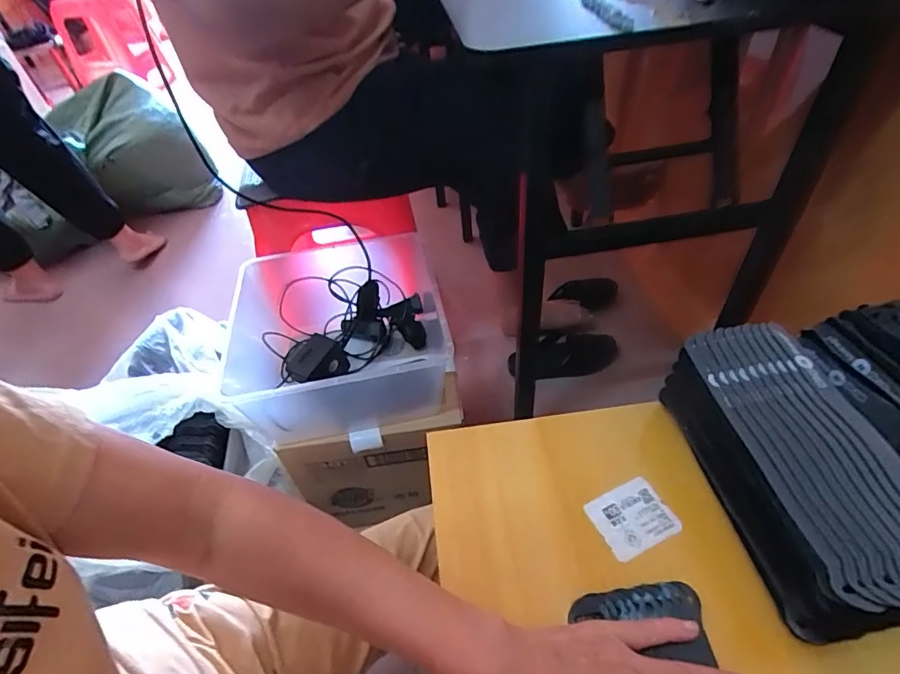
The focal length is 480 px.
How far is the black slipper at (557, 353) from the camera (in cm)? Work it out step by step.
Opposite edges: (509, 356), (617, 356)
Physical span across the line of sight ≈ 25.4 cm
Span in pixels = 617 - 509 = 108 px
Depth = focal length * physical span / span in pixels = 480 * 25.4 / 108 = 112.9 cm
